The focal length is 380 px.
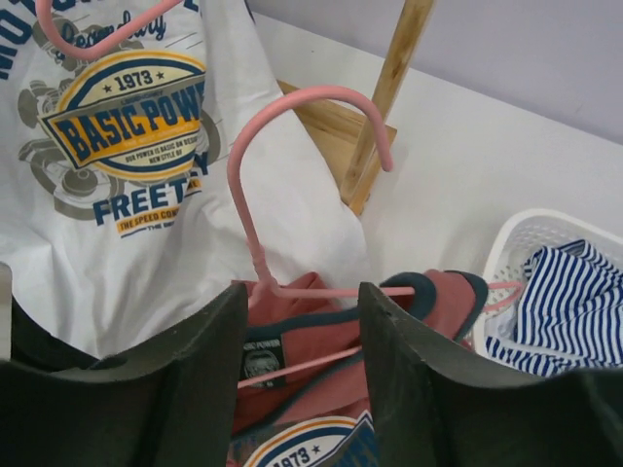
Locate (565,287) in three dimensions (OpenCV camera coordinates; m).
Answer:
(0.308, 0.062, 0.458)

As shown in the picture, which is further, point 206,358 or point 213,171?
point 213,171

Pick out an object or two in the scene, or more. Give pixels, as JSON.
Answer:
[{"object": "pink hanger", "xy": [237, 162]}]

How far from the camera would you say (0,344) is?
15.1cm

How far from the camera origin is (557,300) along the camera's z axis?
1.513 feet

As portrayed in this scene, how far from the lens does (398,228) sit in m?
0.521

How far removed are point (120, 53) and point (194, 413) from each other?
387 mm

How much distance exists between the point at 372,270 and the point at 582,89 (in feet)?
1.478

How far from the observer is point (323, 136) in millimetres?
559

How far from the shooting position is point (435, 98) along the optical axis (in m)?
0.629

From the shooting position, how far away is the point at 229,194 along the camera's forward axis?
453 millimetres

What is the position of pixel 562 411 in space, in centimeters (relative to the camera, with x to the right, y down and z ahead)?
(2.4, 1.7, 3.6)

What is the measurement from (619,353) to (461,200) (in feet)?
0.862

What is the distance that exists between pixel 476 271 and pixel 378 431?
17.57 inches

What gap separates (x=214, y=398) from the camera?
3.66 inches

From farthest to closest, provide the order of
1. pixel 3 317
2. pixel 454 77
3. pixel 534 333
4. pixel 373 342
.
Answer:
pixel 454 77, pixel 534 333, pixel 3 317, pixel 373 342

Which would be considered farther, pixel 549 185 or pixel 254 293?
pixel 549 185

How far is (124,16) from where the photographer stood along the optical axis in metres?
0.343
